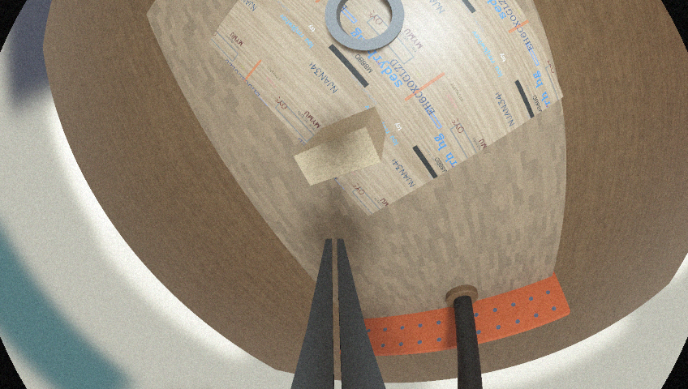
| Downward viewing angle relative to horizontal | 55 deg |
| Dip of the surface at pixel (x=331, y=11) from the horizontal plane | 1 deg |
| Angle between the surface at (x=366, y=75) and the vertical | 90 deg |
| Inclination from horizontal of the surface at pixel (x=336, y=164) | 0 deg |
